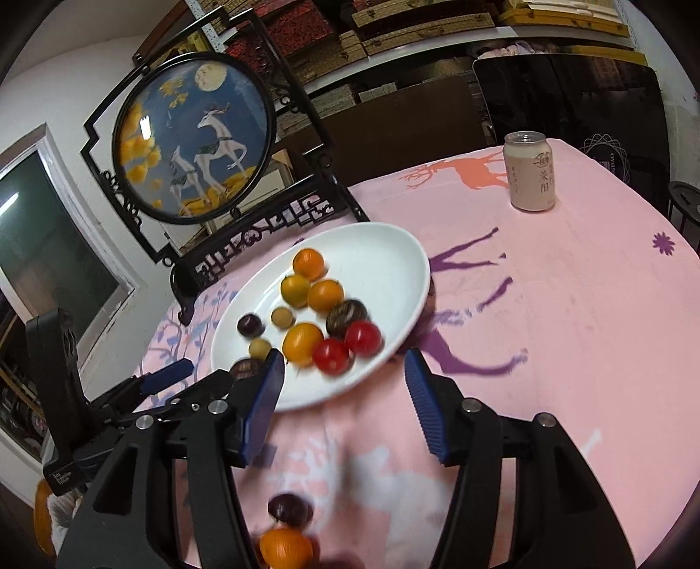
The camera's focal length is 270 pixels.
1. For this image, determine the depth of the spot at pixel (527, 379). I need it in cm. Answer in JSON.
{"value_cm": 14.9}
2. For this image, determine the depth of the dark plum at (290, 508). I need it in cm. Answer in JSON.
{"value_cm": 13.0}
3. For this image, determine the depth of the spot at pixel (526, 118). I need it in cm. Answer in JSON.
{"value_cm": 65.7}
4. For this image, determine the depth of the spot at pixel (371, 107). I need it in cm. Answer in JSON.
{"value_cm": 88.9}
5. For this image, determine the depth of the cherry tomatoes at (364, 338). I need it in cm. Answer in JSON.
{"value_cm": 20.1}
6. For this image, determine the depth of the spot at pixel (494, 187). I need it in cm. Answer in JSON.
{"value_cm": 33.7}
